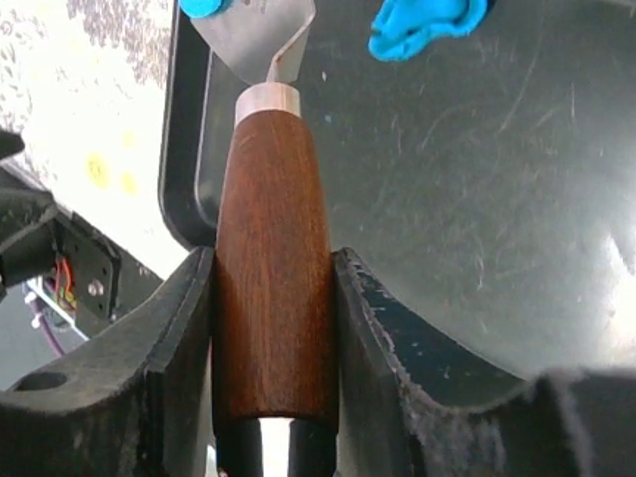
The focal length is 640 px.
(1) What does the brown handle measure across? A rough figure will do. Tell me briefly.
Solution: Best guess: 2cm.
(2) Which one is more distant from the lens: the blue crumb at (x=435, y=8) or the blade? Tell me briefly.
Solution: The blue crumb is more distant.
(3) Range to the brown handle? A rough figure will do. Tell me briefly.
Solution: 11cm, roughly.
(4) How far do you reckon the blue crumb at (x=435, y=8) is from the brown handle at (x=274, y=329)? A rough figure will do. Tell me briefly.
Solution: About 23cm.
